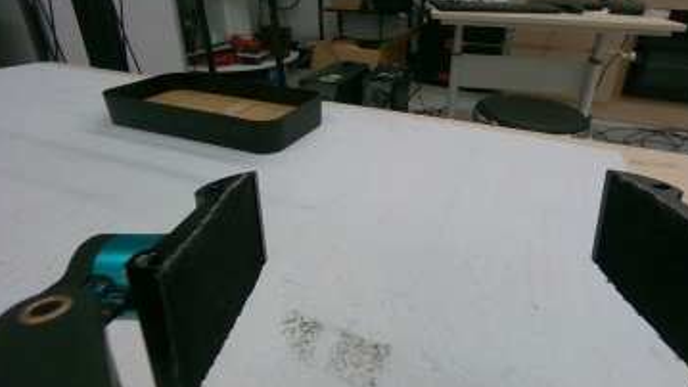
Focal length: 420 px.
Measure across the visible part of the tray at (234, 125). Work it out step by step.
Actual span ≈ 20.5 cm
Edge pixels: (103, 94), (316, 126)
Span in pixels = √((316 - 103)² + (126 - 94)²) = 215 px
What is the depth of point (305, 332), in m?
0.187
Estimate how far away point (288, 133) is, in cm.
36.1
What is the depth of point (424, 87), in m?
2.840
